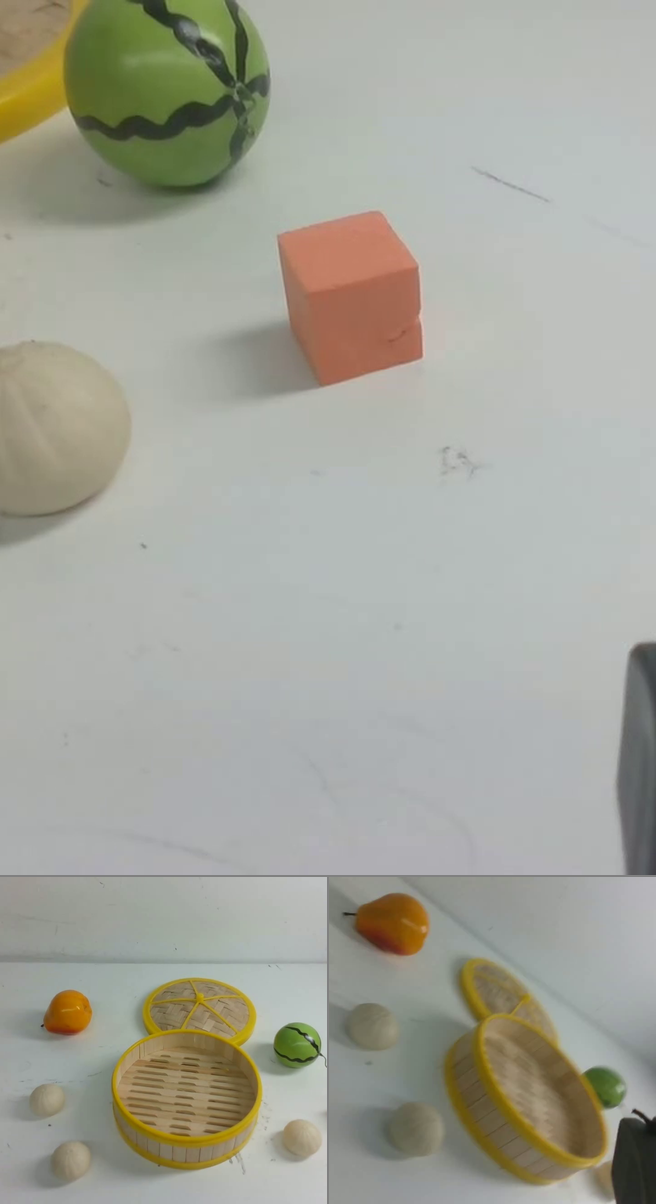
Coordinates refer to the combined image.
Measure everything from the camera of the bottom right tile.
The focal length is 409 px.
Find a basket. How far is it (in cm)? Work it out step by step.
Pixel: (479, 1109)
Opposite edges: (473, 1030), (575, 1173)
Size in the image = sqrt((575 - 473)^2 + (1173 - 1030)^2) = 176 px
Real size: about 19.1 cm
Distance = focal length * real size / size in the image = 409 * 19.1 / 176 = 44.4 cm
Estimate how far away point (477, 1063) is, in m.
0.426
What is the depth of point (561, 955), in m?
0.909
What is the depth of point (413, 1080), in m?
0.450
